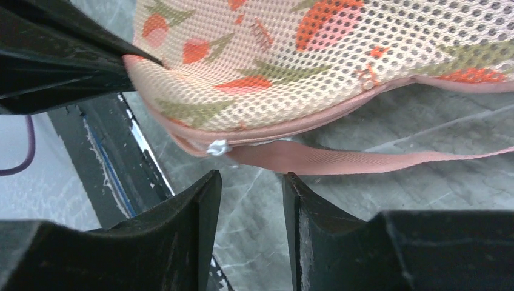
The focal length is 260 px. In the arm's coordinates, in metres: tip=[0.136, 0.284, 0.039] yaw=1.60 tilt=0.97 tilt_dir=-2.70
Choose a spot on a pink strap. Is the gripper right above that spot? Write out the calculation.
Pink strap: at (284, 157)
Spot straight below the gripper: (267, 174)
Gap right in the image ≈ 0.009 m
Gap up in the image ≈ 0.011 m
Image right, in the arm's axes = (cos(yaw), sin(yaw)) = (cos(1.60), sin(1.60)) = (-0.029, 1.000)
Image up, in the arm's axes = (-sin(yaw), cos(yaw)) = (-1.000, -0.029)
Move = gap right × image right + gap up × image up = 0.009 × (-0.029, 1.000) + 0.011 × (-1.000, -0.029) = (-0.011, 0.009) m
Goal = tip + move = (0.136, 0.284) + (-0.011, 0.009) = (0.125, 0.293) m
Length of the move = √((-0.011)² + 0.009²) = 0.014 m
Lined up (within 0.02 m)? 0.014 < 0.02, so yes
